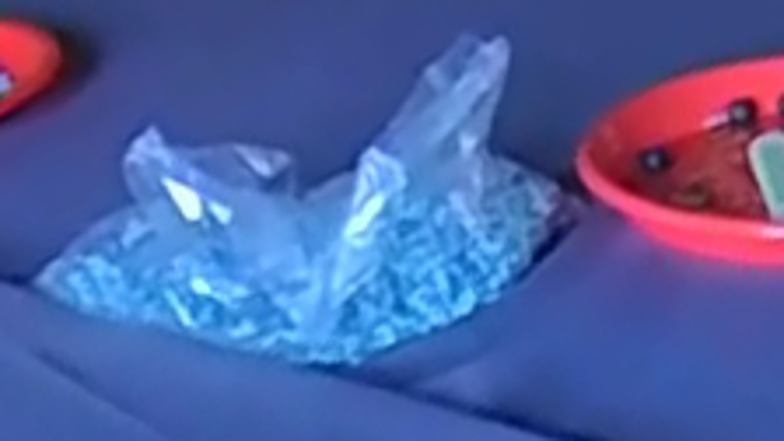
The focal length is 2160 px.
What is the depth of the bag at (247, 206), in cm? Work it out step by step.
Edges: (54, 299), (522, 165)
True size ≈ 21.9 cm
Apparent size = √((522 - 54)² + (299 - 165)²) = 487 px
Depth = focal length × true size / apparent size = 2160 × 21.9 / 487 = 97.1 cm
